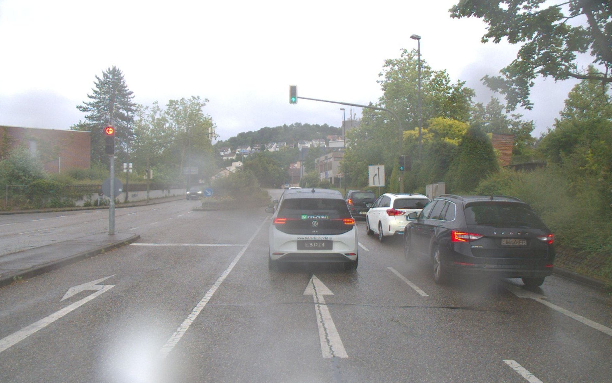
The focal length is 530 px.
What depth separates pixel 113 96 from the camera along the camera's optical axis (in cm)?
7987

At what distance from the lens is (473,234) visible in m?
8.28

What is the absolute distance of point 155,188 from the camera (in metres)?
60.6

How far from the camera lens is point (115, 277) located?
9.42 metres

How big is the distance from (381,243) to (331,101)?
49.8 ft

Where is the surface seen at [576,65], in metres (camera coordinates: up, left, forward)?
(3.36, -7.57, 14.82)

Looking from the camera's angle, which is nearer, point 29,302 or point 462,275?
point 29,302

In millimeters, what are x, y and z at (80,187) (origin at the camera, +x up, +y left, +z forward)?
(317, 18859, 44517)

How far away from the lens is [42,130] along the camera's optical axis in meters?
75.4

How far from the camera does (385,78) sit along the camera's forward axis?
187ft

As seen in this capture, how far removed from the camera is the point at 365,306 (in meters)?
9.55

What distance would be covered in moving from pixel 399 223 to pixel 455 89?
45178mm

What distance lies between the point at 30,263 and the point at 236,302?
16.0 ft

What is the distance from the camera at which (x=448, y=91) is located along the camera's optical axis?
57410 mm

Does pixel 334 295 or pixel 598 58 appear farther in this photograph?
pixel 598 58

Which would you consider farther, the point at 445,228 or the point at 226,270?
the point at 226,270

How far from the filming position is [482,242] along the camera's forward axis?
320 inches

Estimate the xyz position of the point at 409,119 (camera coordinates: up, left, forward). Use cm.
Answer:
(685, -1045, 5340)

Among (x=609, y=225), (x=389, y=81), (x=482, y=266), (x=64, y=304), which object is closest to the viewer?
(x=64, y=304)

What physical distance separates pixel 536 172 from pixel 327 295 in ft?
55.1

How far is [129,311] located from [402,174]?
24005mm

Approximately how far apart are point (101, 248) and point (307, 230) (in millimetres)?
5833

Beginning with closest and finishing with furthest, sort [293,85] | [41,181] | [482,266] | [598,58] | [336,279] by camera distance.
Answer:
[482,266]
[336,279]
[598,58]
[293,85]
[41,181]
